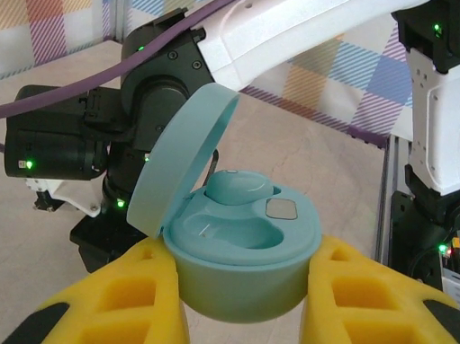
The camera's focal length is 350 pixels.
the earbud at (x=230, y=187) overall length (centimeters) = 1.9
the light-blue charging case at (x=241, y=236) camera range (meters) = 0.087
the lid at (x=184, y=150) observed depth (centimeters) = 8.2
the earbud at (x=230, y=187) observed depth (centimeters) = 9.8
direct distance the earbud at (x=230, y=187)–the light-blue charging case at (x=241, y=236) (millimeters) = 16
